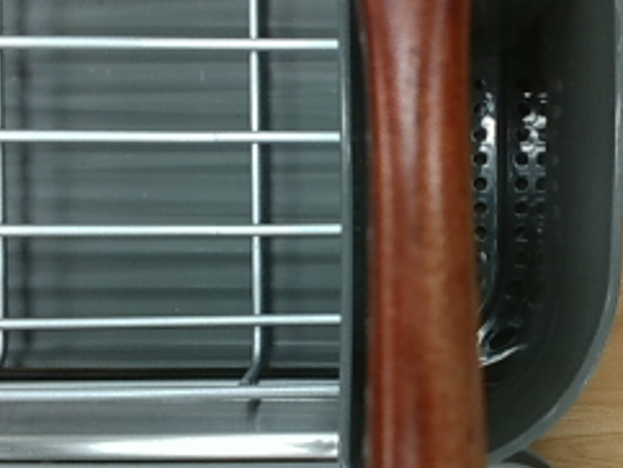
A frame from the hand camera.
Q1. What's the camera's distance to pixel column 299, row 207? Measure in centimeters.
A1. About 27.4 centimeters.

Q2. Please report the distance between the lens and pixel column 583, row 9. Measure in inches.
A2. Maybe 6.5 inches.

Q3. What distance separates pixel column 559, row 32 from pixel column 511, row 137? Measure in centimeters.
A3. I get 6.7 centimeters.

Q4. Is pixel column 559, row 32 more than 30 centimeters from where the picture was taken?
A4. no

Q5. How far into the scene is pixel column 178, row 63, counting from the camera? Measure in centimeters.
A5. The camera is 27.6 centimeters from pixel column 178, row 63.

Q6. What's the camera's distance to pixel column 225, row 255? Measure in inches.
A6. That's 10.9 inches.

